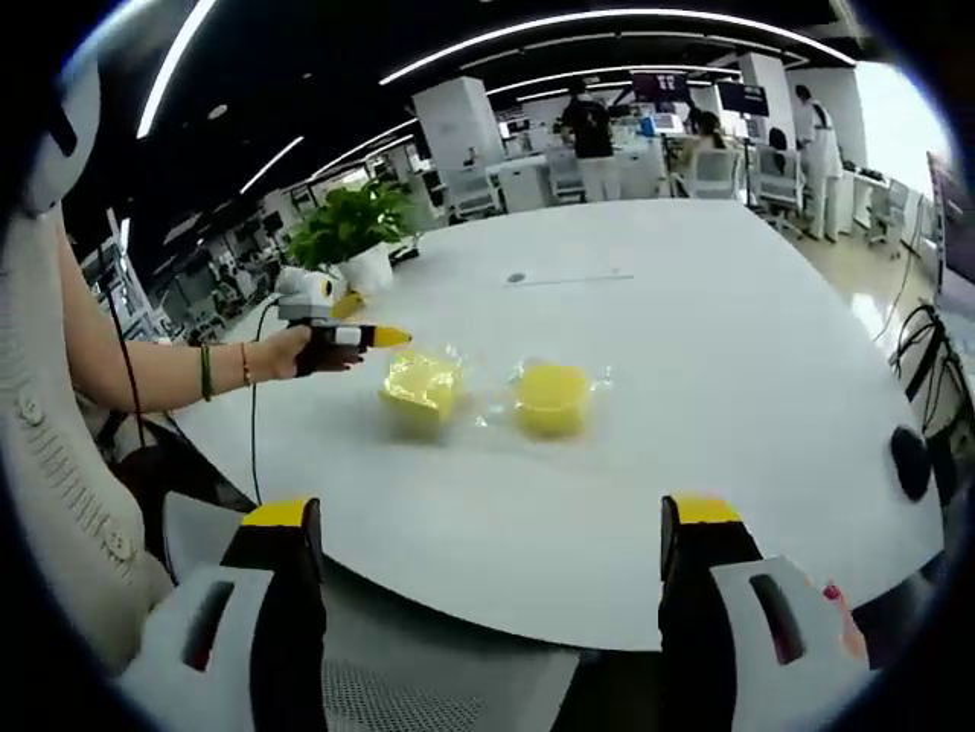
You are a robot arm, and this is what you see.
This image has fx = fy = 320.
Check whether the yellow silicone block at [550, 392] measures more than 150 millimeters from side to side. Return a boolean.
false
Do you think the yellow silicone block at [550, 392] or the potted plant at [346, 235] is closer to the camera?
the yellow silicone block
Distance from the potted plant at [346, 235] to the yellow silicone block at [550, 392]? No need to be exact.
25 inches
